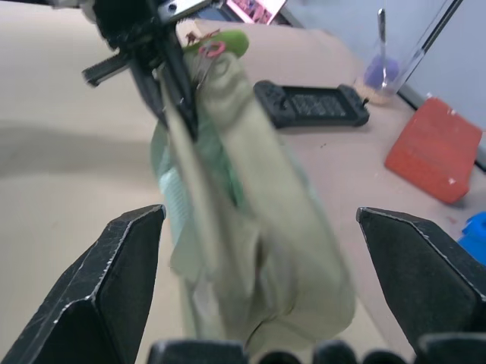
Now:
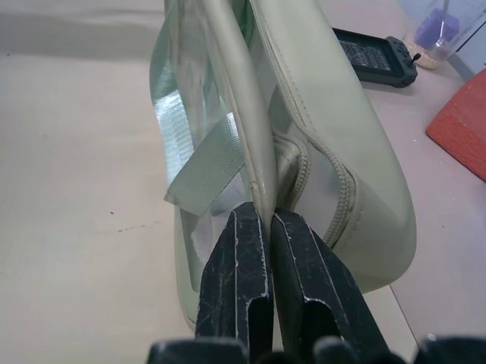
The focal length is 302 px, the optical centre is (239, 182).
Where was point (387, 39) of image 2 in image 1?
[339, 88]
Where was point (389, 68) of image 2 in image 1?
[344, 113]
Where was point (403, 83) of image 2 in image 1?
[358, 124]
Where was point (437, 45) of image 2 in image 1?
[383, 85]
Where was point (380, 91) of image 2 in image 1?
[340, 133]
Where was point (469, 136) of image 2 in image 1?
[420, 164]
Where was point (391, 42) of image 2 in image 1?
[343, 89]
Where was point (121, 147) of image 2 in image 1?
hidden
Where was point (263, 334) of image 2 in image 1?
on the gripper
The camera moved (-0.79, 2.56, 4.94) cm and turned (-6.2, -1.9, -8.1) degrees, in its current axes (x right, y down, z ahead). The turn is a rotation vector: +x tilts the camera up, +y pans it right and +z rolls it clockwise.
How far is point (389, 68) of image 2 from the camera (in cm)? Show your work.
Match in image 1: (344, 113)
Lens distortion: small
Without the rotation = (344, 113) rotated by (6.2, 1.9, 8.1) degrees = (370, 94)
Disparity in y = 94 - 68 = 26 px
Pixels from centre = 94 - 182 = -88 px
Depth = (focal length * move down - pixels from centre * move ahead) / disparity = (302 * 2.56 - (-88) * 4.94) / 26 = (773.12 - (-434.72)) / 26 = 1207.84 / 26 = 46.5 cm
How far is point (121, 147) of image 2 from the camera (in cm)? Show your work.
Match in image 1: hidden, so can't triangulate
Depth ≈ 26.4 cm
